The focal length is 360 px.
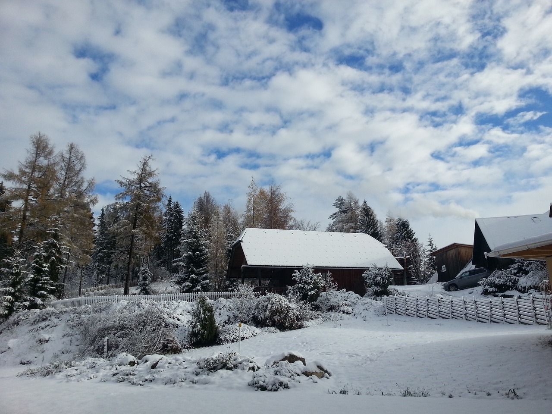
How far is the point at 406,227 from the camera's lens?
162ft

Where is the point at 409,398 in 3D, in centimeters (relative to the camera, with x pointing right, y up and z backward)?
(250, -360, -671)

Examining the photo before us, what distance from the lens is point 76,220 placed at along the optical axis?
28.8 metres

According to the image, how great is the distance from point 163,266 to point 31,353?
37507 mm

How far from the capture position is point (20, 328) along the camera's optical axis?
1897cm

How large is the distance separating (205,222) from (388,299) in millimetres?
28944

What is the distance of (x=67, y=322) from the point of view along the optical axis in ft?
61.2

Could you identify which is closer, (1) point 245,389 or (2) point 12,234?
(1) point 245,389

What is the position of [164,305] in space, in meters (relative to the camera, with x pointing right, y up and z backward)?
(-5.84, -5.16, -18.62)

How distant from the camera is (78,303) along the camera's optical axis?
21641 millimetres

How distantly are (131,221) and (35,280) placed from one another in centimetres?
807

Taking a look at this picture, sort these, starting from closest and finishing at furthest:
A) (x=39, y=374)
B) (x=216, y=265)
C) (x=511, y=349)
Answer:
(x=511, y=349) → (x=39, y=374) → (x=216, y=265)

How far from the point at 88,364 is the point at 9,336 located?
1032 centimetres

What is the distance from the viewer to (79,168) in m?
30.2

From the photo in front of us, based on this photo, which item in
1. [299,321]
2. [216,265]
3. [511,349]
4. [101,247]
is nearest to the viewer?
[511,349]

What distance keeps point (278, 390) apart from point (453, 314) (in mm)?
13414

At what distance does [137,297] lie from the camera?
67.8 ft

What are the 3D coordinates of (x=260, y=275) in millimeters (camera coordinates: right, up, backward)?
(-1104, -4825, -25047)

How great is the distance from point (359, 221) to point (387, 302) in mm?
29836

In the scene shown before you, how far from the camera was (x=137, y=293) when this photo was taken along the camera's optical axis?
3012 cm

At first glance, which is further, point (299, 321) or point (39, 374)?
point (299, 321)

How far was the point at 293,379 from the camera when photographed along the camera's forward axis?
27.1 feet
